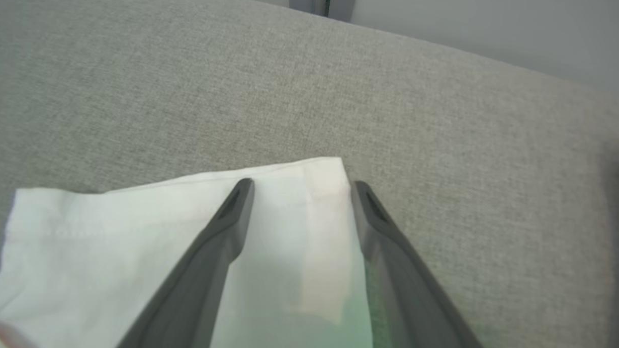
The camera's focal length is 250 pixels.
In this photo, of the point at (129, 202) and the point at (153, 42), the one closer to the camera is the point at (129, 202).
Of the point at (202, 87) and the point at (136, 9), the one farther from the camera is the point at (136, 9).
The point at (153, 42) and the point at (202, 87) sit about 5.1 cm from each other.
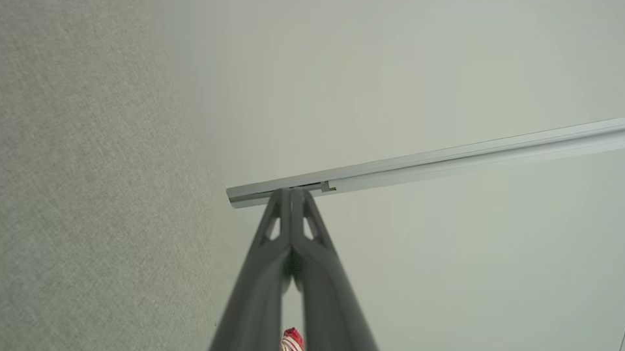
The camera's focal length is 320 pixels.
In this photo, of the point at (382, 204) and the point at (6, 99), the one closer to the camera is the point at (6, 99).
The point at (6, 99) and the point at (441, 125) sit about 71.1 cm from each other.
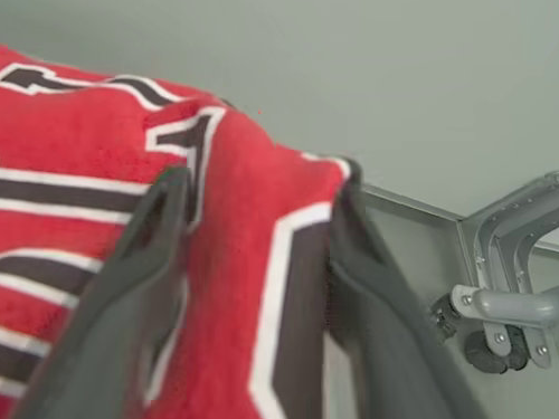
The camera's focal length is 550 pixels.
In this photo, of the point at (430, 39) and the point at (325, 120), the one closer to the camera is the point at (430, 39).
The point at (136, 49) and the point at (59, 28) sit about 8.0 cm from each other.
